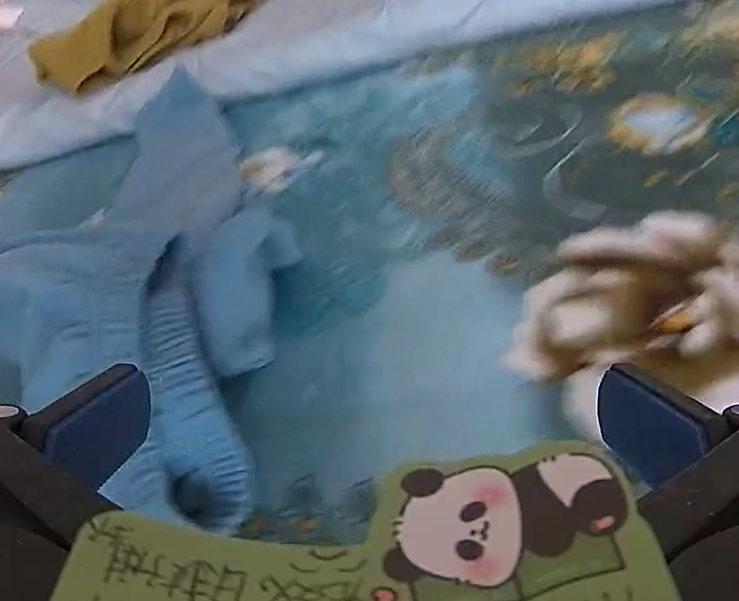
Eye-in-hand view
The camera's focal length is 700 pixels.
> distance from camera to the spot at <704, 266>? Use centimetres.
33.3
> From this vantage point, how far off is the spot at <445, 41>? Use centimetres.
65.6
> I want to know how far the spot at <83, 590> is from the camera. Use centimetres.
5.3
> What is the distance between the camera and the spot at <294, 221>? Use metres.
0.496
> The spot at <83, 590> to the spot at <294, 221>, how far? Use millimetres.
451
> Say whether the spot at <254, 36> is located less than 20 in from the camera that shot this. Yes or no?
No.
